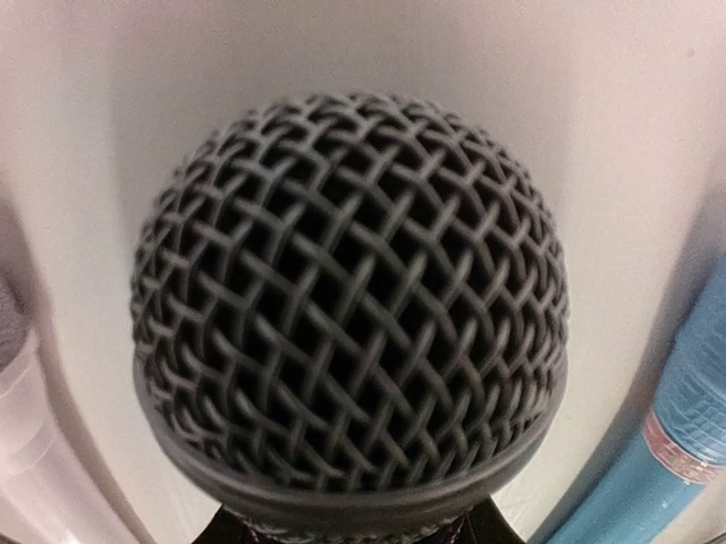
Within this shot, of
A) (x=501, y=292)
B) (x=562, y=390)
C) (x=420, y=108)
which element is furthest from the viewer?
(x=562, y=390)

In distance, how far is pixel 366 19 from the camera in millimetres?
67

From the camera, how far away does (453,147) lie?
0.186 feet

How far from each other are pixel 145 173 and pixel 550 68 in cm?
9.3

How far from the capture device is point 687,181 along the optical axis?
78 millimetres

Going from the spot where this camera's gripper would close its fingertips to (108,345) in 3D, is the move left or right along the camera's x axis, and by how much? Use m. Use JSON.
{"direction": "left", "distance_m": 0.070}

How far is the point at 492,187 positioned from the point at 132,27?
0.082m

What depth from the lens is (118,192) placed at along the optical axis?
7.9cm

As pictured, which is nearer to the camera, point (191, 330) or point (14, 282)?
point (191, 330)

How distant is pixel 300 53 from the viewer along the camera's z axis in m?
0.069

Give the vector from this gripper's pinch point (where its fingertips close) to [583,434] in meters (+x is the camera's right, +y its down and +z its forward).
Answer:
(0.080, 0.004, 0.018)

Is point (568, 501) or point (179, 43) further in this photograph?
point (568, 501)

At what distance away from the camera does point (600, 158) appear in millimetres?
77

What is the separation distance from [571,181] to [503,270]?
0.045 m

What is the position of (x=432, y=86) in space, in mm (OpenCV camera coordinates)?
(16, -38, 72)

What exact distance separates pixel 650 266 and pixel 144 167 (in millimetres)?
132

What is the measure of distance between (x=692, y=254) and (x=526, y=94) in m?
0.074

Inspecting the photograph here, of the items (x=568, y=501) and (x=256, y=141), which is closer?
(x=256, y=141)

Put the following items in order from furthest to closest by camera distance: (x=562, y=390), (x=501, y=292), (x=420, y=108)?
(x=562, y=390) > (x=420, y=108) > (x=501, y=292)

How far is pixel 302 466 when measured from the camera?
1.95 inches

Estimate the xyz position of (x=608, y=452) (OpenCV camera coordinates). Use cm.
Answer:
(9.5, 6.7, 11.4)

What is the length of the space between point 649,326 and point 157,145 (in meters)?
0.142

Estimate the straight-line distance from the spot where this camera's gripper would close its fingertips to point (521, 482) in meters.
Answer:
0.071

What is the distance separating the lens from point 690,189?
79 millimetres

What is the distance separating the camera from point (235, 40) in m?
0.068

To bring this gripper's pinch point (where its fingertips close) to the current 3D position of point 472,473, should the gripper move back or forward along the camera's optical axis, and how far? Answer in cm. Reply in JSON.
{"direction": "back", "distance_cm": 4.0}

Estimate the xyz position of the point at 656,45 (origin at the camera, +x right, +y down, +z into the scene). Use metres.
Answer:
(0.075, -0.057, 0.065)
